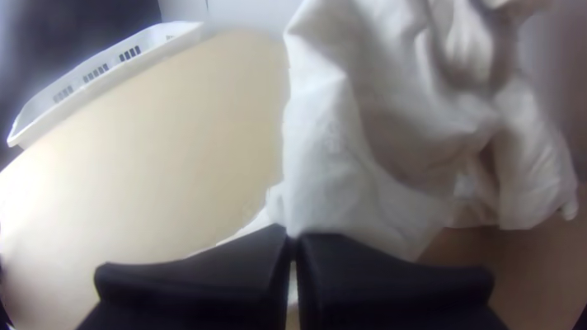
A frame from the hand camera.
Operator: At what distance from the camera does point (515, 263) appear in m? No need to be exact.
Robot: About 0.20 m.
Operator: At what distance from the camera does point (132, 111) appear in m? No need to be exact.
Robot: About 0.42 m.
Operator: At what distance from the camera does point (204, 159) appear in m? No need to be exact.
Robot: About 0.33 m.
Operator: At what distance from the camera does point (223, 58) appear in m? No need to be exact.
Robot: About 0.52 m.
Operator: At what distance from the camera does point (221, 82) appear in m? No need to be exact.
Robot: About 0.45 m.
